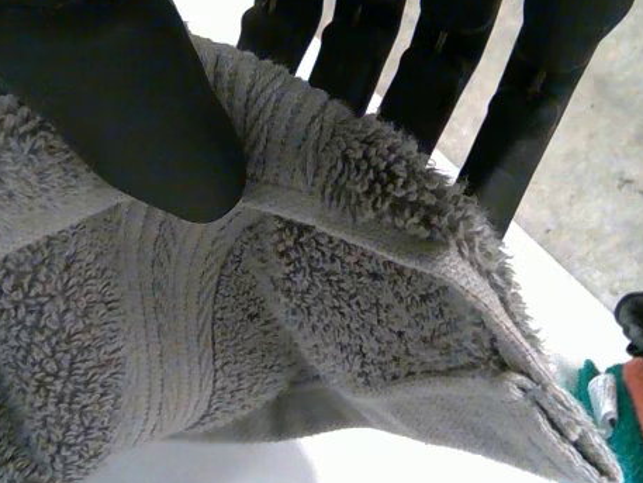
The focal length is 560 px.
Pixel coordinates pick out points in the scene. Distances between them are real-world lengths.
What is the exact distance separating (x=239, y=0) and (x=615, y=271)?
1.606 ft

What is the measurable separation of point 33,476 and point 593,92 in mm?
588

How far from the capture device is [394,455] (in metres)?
0.237

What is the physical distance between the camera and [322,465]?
20.9 centimetres

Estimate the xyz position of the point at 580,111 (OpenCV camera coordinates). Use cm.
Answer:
(26.3, -13.2, 57.5)

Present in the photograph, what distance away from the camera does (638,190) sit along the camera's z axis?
1.887 feet

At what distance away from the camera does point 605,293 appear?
2.024 feet

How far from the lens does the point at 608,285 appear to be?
2.011ft

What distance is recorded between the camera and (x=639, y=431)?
0.302m

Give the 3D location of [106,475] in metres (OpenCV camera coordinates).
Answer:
(-0.063, 0.068, 0.157)

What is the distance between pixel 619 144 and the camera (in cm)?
57.0

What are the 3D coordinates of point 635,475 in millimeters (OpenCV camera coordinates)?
(154, 115, 276)

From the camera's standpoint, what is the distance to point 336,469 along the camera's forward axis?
212 mm

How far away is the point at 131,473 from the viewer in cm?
16.2
